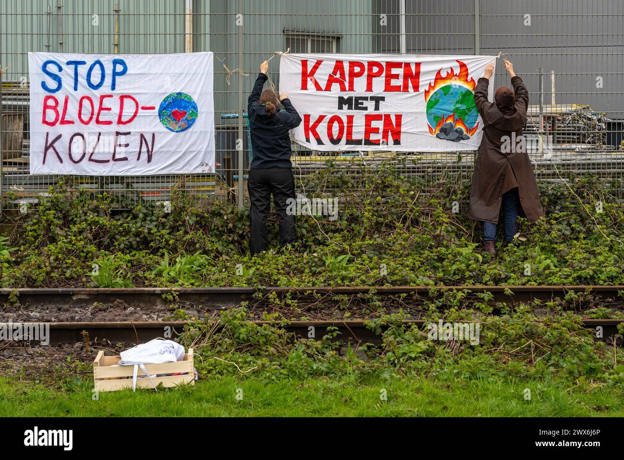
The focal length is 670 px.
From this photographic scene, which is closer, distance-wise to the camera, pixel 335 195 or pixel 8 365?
pixel 8 365

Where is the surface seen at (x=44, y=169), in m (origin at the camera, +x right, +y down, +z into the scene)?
(-4.11, -0.93, 10.38)

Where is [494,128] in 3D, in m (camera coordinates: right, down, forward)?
(2.69, -1.49, 9.95)

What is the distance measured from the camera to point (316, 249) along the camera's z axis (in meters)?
9.59

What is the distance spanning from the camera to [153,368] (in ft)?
18.2

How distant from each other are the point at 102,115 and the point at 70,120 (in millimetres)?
487

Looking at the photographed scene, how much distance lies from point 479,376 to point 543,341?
0.93m

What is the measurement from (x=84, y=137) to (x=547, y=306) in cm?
713

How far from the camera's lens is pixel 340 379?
5.73 meters

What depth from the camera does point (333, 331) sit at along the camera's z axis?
6.73m

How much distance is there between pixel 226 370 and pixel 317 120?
218 inches

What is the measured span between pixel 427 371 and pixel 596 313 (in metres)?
2.43

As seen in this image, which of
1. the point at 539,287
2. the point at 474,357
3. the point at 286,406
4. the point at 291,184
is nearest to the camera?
the point at 286,406

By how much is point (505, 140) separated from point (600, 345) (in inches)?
172

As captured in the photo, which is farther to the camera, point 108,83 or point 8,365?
point 108,83

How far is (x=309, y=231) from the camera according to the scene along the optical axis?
33.3 ft

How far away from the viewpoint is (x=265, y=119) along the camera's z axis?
378 inches

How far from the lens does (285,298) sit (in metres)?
7.80

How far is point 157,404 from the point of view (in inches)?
203

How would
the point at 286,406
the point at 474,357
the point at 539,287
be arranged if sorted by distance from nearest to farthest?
the point at 286,406 < the point at 474,357 < the point at 539,287

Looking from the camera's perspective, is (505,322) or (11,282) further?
(11,282)

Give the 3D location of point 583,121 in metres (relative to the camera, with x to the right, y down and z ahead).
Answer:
(4.34, -1.73, 10.77)

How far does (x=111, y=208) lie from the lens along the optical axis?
33.9 feet
